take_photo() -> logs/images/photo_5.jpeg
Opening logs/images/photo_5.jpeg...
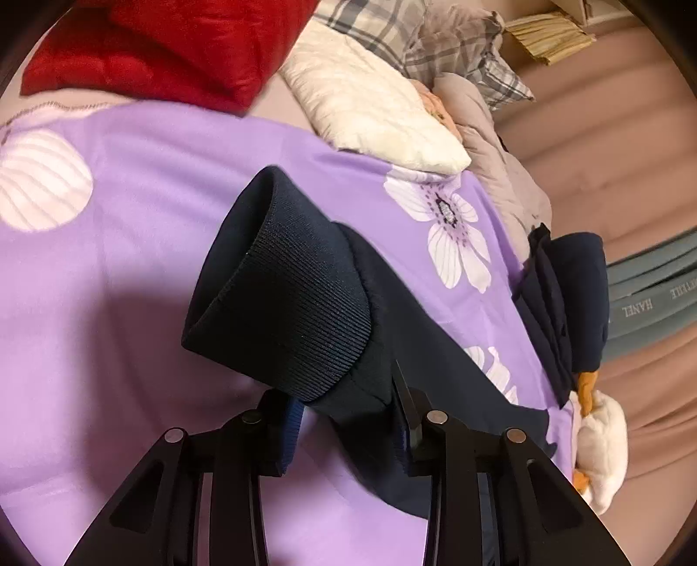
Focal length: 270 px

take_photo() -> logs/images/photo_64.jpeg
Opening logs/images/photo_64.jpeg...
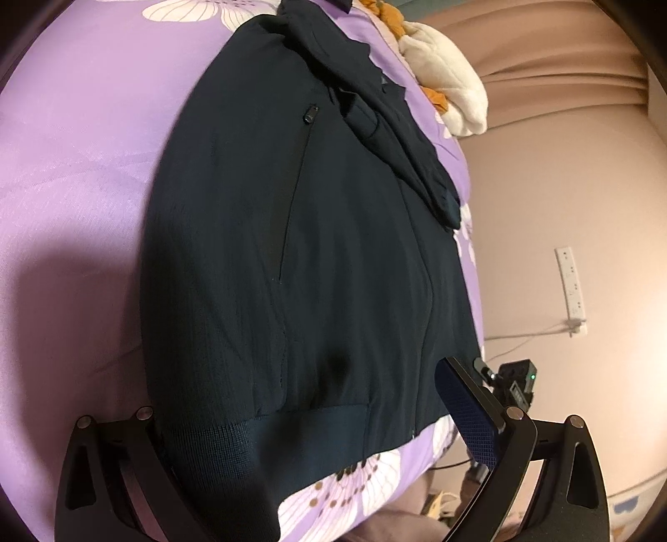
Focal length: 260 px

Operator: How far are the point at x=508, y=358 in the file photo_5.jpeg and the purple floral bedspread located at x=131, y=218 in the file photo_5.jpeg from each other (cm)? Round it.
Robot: 42
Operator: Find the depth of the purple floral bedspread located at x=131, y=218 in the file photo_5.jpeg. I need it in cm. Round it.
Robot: 9
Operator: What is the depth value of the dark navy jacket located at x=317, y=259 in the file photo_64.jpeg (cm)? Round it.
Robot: 15
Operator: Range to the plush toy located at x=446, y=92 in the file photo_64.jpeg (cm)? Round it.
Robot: 58
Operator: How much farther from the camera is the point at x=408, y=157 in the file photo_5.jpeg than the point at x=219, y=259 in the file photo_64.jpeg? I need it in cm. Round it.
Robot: 14
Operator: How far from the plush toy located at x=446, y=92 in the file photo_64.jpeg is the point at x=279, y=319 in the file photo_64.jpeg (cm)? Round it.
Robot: 86
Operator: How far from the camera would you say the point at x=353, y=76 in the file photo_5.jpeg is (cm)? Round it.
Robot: 23
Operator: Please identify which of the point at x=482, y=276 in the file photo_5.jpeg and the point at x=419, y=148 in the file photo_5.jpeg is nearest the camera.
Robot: point at x=419, y=148 in the file photo_5.jpeg
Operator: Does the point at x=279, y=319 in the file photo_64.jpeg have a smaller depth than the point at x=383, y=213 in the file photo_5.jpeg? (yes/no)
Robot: Yes.
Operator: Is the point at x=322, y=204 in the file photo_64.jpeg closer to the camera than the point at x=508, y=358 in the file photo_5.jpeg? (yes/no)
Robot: Yes.
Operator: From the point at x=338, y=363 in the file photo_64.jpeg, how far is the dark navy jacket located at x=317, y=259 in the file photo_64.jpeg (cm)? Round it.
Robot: 6
